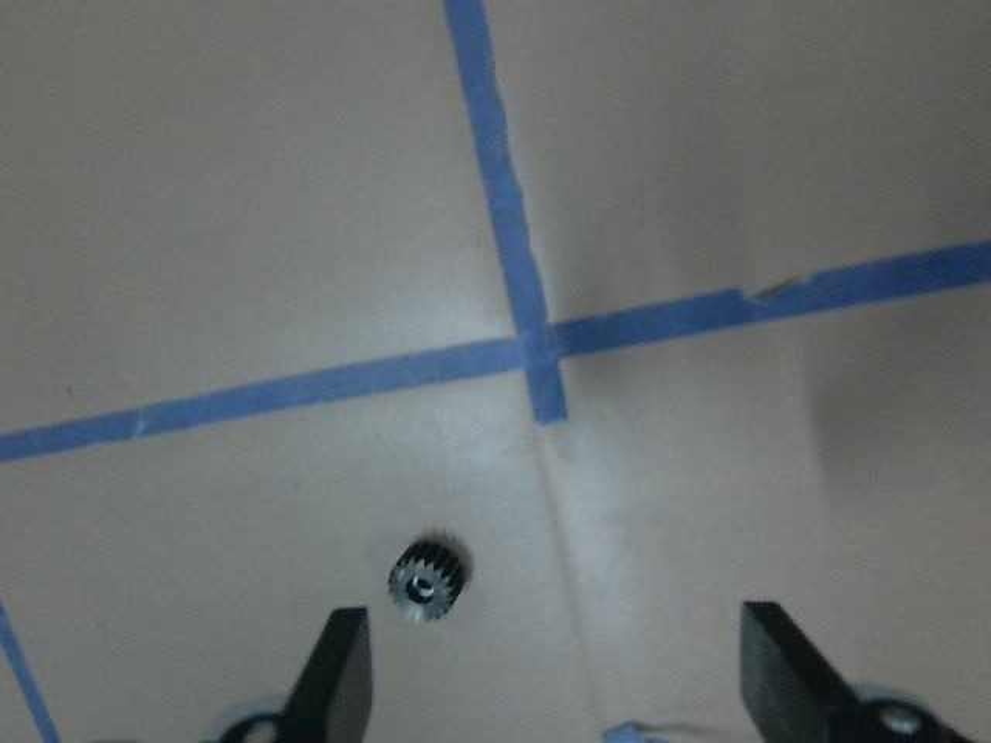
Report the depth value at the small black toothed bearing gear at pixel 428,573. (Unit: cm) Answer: 21.9 centimeters, roughly.
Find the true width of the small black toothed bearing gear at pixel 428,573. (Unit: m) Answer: About 0.020 meters.
